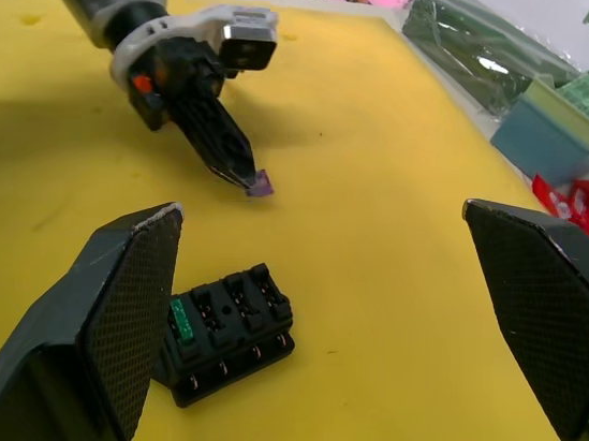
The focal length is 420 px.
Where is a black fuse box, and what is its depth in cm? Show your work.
Location: (229, 325)
Edges: (195, 288), (240, 378)
Span in pixels = sqrt((240 - 195)**2 + (378 - 288)**2) = 101 px
Actual span ~ 4.6 cm
Distance = focal length * actual span / span in pixels = 420 * 4.6 / 101 = 19.1 cm
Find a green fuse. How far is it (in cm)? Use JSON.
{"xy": [186, 336], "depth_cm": 18.0}
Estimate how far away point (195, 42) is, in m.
0.271
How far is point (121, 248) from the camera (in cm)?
7.0
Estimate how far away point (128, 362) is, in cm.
6.8
